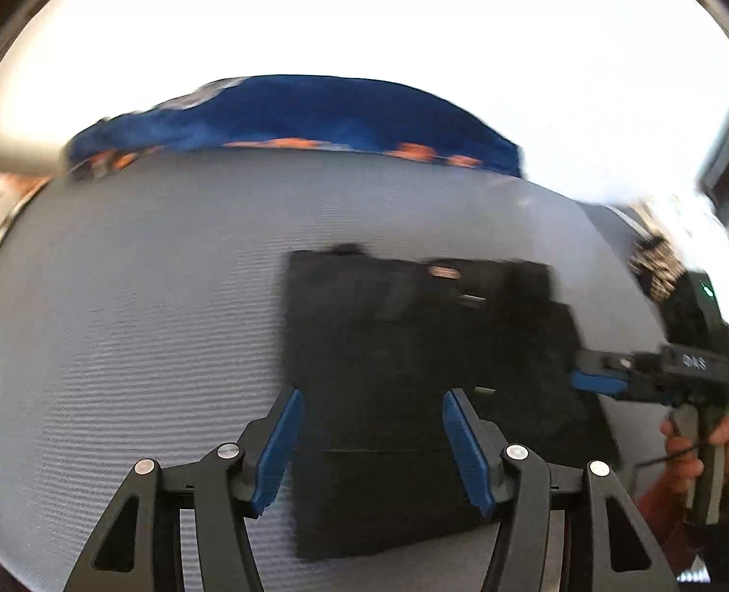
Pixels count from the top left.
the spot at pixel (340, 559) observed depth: 13 centimeters
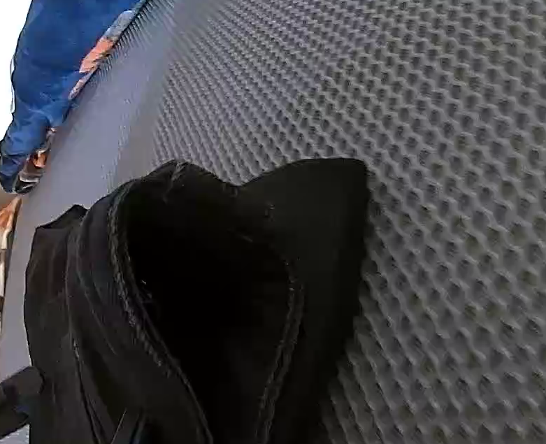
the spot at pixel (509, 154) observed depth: 9 centimeters
